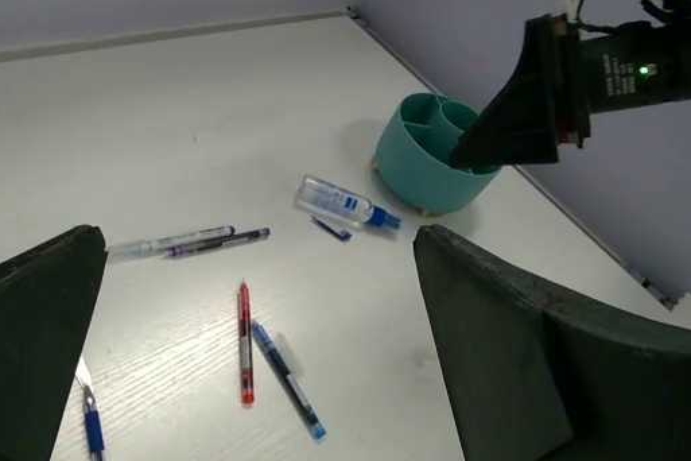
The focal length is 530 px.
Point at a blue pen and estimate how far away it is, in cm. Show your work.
Position in the image: (264, 341)
Edge pixels: (253, 321), (322, 438)
Apparent span = √((322 - 253)² + (438 - 321)²) = 136 px
Real span ≈ 11.7 cm
Distance from the camera = focal length · real span / apparent span = 530 · 11.7 / 136 = 45.6 cm
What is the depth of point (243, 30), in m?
0.847
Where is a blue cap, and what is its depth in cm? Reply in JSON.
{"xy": [380, 217], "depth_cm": 62.0}
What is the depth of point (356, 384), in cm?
49.1
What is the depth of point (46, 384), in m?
0.115
